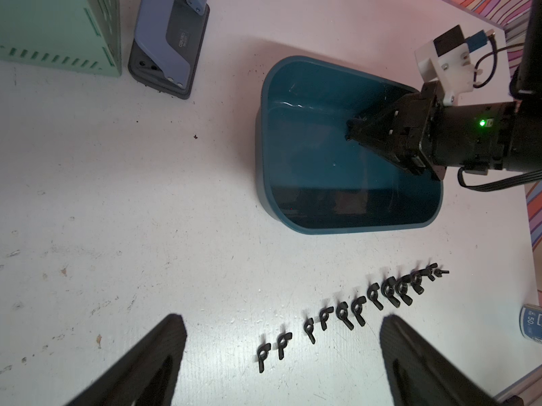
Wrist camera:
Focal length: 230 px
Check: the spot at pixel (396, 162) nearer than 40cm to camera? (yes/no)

Yes.

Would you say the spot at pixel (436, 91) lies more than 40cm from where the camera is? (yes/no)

No.

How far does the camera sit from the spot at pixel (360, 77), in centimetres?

24.1cm.

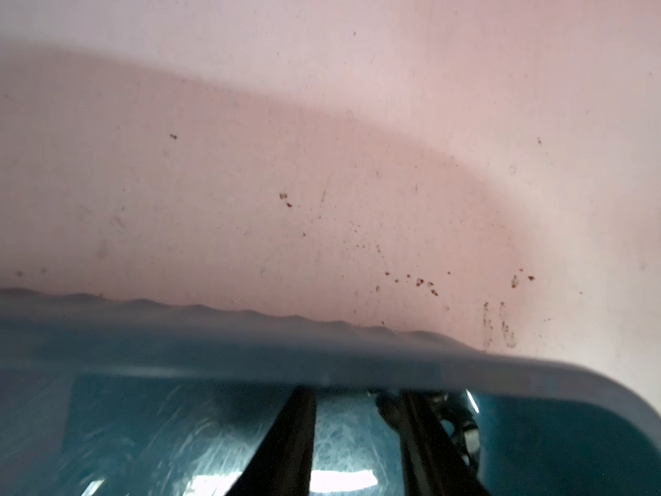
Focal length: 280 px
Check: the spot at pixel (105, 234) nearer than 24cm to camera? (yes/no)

Yes.

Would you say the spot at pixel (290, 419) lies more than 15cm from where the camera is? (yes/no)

No.

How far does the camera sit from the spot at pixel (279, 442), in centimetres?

7.0cm.

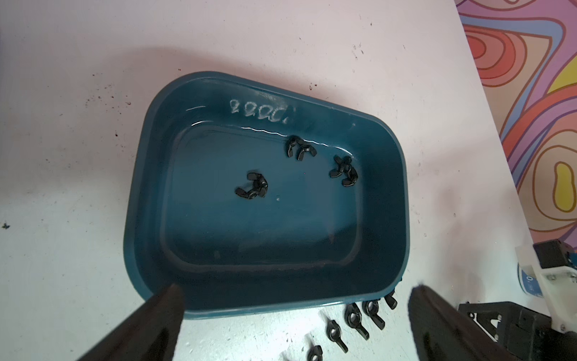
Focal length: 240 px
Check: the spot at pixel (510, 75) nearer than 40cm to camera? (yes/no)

No.

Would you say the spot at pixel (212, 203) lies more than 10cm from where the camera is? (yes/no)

Yes.

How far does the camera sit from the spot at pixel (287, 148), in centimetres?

27.0cm.

